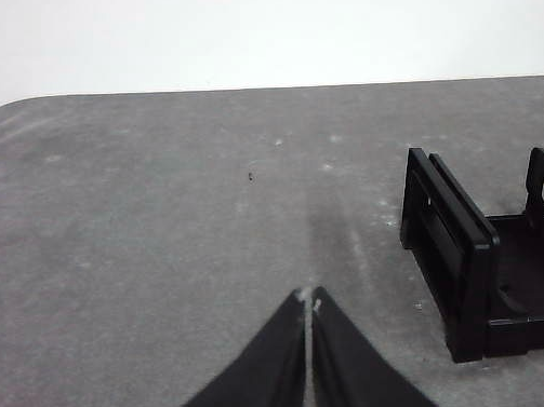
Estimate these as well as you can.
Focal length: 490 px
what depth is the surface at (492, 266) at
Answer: About 238 millimetres from the camera.
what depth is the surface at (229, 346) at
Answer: About 292 millimetres from the camera.
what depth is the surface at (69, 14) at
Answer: About 676 millimetres from the camera.
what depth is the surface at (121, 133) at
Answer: About 595 millimetres from the camera.
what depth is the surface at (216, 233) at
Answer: About 395 millimetres from the camera.
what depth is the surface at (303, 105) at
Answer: About 645 millimetres from the camera.
